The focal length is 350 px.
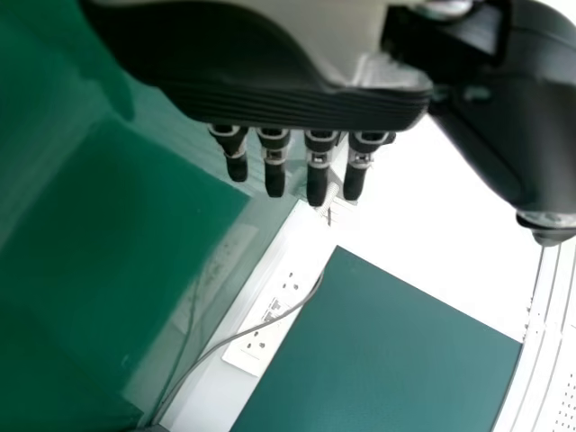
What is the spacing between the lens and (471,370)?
1.470ft

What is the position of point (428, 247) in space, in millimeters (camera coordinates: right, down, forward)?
(202, 69, 517)

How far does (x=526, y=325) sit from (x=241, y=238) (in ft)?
1.548

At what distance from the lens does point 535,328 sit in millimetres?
479

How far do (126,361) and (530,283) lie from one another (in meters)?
0.593

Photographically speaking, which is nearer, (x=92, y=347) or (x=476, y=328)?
(x=92, y=347)

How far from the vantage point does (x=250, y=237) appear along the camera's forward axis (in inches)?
16.99

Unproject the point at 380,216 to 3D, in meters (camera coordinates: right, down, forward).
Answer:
(0.126, 0.022, 0.529)

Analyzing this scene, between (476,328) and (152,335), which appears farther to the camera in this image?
(476,328)

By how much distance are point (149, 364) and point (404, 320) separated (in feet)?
1.121

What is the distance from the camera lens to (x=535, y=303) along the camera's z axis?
0.496 m

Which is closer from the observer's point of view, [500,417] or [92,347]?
[92,347]

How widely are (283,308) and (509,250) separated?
0.388m

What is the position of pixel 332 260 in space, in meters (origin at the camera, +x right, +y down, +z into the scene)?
(0.050, 0.083, 0.495)

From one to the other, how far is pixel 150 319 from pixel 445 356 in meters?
0.406

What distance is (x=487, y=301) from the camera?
491mm

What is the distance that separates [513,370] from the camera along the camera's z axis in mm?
451

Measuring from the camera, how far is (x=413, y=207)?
54.1 cm

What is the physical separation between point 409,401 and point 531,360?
0.737ft

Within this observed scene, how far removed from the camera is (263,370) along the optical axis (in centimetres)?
42.8

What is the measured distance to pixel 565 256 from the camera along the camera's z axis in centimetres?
53.5

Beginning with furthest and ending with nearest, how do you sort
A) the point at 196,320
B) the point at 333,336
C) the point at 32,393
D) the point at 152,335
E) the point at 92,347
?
1. the point at 333,336
2. the point at 196,320
3. the point at 152,335
4. the point at 92,347
5. the point at 32,393

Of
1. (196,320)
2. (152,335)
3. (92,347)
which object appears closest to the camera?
(92,347)
